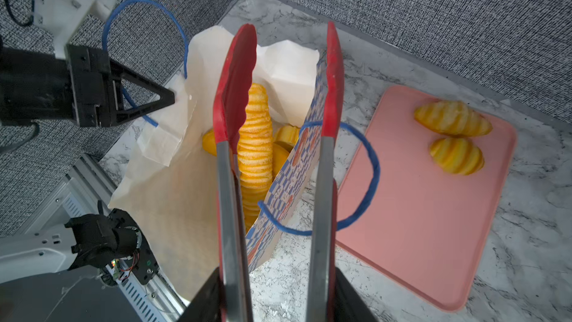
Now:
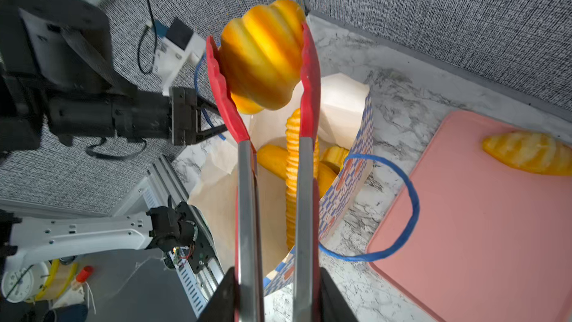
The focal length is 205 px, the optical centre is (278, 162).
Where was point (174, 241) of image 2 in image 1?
[110, 252]
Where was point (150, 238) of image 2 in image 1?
[74, 255]
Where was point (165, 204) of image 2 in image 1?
[94, 211]
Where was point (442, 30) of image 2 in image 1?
[377, 8]
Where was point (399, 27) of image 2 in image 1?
[339, 5]
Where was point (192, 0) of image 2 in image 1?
out of view
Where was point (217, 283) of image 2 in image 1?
[172, 289]
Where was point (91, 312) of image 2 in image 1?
out of view
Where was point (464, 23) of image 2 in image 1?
[395, 2]
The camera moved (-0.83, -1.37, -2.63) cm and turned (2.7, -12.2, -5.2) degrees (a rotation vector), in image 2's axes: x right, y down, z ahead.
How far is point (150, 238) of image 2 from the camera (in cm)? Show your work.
Same point in image 1: (74, 255)
Lens distortion: small
Corrected for the turn = (74, 255) rotated by (-2.7, 12.2, 5.2) degrees = (138, 236)
Shift in x = 138 - 150 = -12 px
Pixels from centre = 138 - 278 = -140 px
Depth = (focal length * move right - pixels from centre * move ahead) / shift = (205 * (-0.83) - (-140) * (-2.63)) / (-12) = (-170.15 - 368.2) / (-12) = -538.35 / (-12) = 44.9 cm
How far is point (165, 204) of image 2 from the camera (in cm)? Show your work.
Same point in image 1: (94, 211)
Lens distortion: small
Corrected for the turn = (94, 211) rotated by (-2.7, 12.2, 5.2) degrees = (156, 201)
Shift in x = 156 - 165 = -9 px, too small to triangulate
Depth: about 65.8 cm
